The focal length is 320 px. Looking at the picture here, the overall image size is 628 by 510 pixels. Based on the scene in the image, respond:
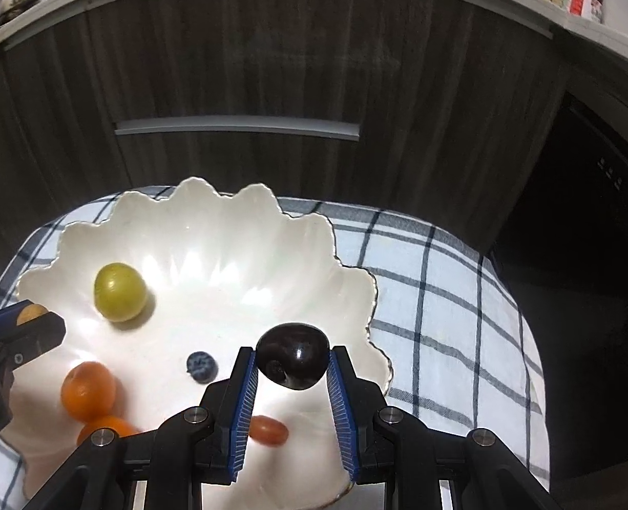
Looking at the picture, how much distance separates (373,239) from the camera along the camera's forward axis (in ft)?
1.030

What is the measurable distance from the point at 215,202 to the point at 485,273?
0.271 metres

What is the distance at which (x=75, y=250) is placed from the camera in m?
0.218

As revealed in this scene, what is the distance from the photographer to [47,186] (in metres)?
0.753

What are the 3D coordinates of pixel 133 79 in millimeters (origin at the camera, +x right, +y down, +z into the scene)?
(-380, -391, 526)

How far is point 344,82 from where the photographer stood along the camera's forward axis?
53.5 cm

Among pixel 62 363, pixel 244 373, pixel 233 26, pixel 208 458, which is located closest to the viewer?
pixel 208 458

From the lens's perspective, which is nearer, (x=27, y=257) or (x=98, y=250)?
(x=98, y=250)

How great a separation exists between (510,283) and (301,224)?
63.0 cm

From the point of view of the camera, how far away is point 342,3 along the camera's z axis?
416 mm

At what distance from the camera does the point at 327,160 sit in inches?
26.46

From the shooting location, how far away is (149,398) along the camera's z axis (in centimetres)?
19.0

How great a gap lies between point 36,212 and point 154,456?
1.106 metres

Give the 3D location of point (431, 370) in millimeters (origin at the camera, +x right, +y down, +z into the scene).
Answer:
(94, 90, 225)

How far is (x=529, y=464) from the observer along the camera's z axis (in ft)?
0.537

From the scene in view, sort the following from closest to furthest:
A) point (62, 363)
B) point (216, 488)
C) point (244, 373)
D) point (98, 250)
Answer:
1. point (244, 373)
2. point (216, 488)
3. point (62, 363)
4. point (98, 250)

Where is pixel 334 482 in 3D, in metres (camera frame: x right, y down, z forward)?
(0.012, 0.109, 0.123)

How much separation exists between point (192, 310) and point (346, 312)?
0.129m

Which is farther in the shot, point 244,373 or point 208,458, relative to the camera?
point 244,373

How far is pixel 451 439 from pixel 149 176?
0.850 meters

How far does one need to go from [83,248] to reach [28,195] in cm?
84.4

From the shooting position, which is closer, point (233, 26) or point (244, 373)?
point (244, 373)

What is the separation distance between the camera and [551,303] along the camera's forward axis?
0.483 m
